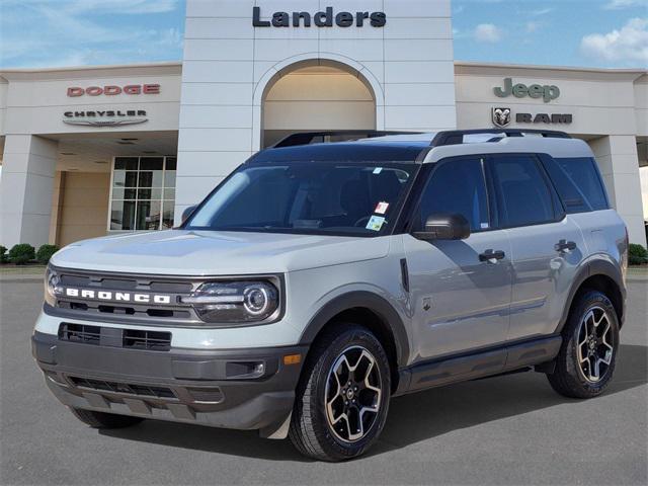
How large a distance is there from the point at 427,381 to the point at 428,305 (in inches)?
20.8

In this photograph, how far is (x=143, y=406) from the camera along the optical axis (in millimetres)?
3779

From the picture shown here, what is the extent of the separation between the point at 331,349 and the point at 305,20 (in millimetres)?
22053

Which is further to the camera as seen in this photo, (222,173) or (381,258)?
(222,173)

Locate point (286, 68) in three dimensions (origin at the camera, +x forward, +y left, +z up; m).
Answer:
(24.22, 1.37, 6.29)

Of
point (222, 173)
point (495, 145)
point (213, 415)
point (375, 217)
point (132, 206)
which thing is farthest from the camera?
point (132, 206)

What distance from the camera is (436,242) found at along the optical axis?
4570mm

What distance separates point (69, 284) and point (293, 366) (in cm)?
145

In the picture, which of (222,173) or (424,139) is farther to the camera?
(222,173)

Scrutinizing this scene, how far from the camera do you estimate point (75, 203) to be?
45188 millimetres

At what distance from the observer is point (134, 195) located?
3481 centimetres

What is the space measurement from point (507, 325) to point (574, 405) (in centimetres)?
114

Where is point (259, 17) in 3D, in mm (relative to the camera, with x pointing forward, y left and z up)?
(24250, 2319, 8126)

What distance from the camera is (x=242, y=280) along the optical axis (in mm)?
3641

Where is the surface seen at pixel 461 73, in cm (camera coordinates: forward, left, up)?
(2738, -559, 691)

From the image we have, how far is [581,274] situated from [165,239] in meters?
3.44

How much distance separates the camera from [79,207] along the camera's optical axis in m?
45.2

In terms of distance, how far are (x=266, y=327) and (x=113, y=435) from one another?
5.47 ft

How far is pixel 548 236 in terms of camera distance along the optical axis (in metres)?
5.45

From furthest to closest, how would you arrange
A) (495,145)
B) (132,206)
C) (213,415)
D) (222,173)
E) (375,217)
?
1. (132,206)
2. (222,173)
3. (495,145)
4. (375,217)
5. (213,415)

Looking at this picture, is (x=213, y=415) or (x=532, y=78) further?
(x=532, y=78)

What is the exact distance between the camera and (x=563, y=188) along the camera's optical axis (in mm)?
5906

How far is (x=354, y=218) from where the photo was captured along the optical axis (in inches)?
181
